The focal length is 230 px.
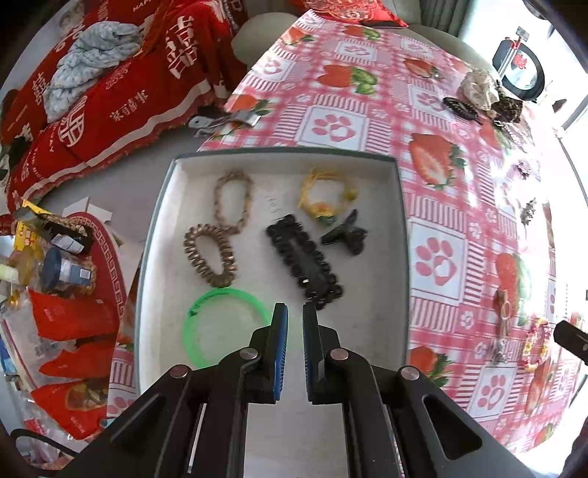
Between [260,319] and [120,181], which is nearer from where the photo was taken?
[260,319]

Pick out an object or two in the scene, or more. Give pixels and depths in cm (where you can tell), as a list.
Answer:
- dark patterned scrunchie [509, 106]
- low red table [108, 266]: 41.4 cm
- beige braided bracelet [234, 198]
- red-covered sofa [111, 103]
- yellow bracelet [326, 198]
- white tray [401, 228]: 16.3 cm

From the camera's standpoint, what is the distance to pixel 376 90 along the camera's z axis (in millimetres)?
243

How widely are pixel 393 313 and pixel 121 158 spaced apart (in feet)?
4.607

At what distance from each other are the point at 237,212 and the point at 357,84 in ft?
0.815

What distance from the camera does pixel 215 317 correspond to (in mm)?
174

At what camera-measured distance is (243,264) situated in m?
0.185

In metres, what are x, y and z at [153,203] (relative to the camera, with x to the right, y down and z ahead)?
(-0.625, -0.208, 0.830)

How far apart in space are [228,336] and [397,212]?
0.560ft

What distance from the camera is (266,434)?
0.148m

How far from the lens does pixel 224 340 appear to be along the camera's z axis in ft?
0.556

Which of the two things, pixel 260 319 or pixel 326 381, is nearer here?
pixel 326 381

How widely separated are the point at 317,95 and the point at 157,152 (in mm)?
1001

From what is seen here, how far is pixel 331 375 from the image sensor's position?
0.072 meters

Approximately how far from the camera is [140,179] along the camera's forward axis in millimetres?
863

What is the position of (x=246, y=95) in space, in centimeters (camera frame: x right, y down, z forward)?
(-6.8, -21.1, 24.8)

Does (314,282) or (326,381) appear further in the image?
(314,282)

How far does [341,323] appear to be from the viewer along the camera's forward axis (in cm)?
17.0
